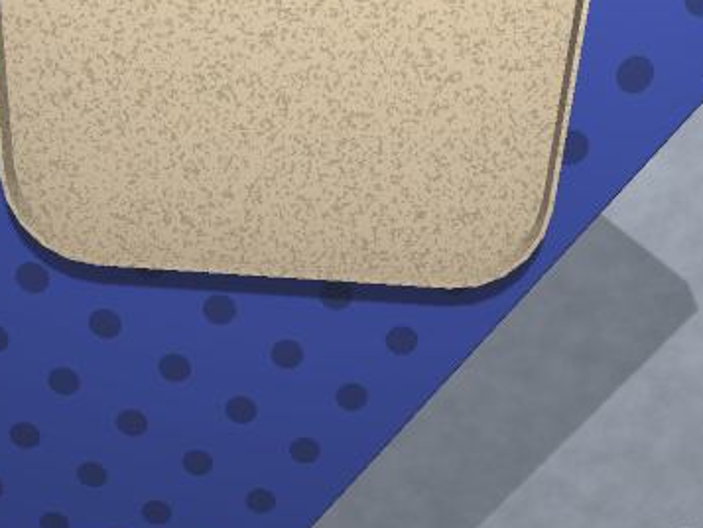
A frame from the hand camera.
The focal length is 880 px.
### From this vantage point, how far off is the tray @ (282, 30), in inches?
About 16.2 inches.

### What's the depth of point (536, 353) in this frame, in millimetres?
About 1315 millimetres.

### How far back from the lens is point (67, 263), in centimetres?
About 45.8 centimetres.

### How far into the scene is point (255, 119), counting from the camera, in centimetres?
About 42.7 centimetres.

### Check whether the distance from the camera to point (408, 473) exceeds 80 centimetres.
Yes.

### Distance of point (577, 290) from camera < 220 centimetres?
Yes.

